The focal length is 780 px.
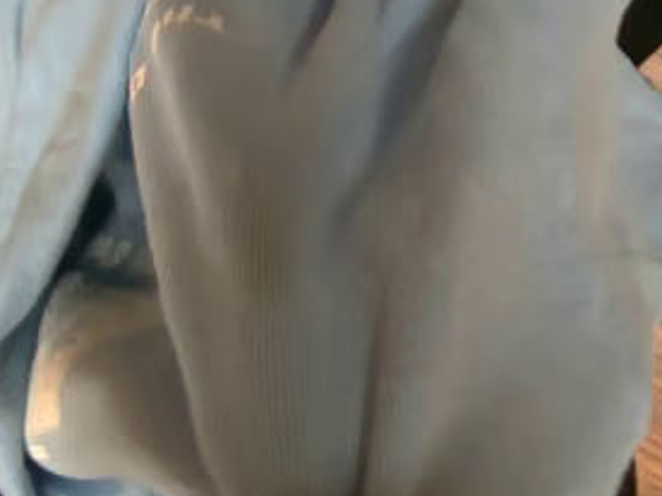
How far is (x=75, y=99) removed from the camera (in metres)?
0.212

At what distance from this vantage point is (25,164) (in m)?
0.221

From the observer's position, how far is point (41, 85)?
8.52 inches

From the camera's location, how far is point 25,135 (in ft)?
0.724

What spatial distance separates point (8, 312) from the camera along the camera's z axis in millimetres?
215
